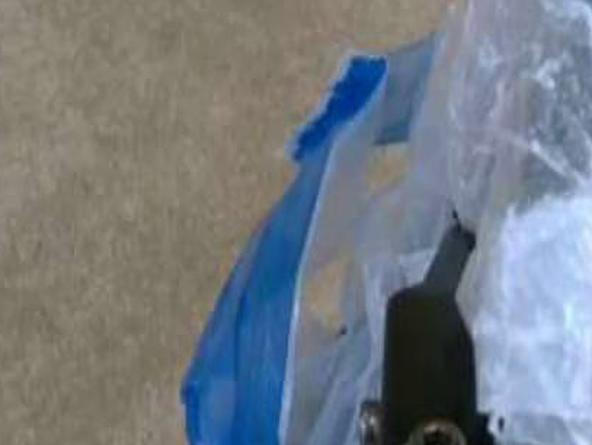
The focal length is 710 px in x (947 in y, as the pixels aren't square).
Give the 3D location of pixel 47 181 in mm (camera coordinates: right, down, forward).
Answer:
(-182, -22, 574)

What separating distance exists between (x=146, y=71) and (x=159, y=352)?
0.207 metres

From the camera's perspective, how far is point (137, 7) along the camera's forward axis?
0.676 metres

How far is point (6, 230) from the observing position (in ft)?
1.804

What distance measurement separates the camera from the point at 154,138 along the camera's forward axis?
0.611 meters

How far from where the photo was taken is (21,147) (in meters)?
0.584

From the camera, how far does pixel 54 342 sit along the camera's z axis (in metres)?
0.514

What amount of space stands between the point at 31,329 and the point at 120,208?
0.096m

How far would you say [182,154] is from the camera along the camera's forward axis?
0.608 meters

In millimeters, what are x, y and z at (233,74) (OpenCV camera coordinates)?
(-52, -98, 659)

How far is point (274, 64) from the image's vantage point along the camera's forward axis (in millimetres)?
674

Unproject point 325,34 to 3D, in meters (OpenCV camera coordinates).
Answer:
(0.031, -0.137, 0.707)

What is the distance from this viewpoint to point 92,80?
627 mm

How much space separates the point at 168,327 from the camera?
533mm
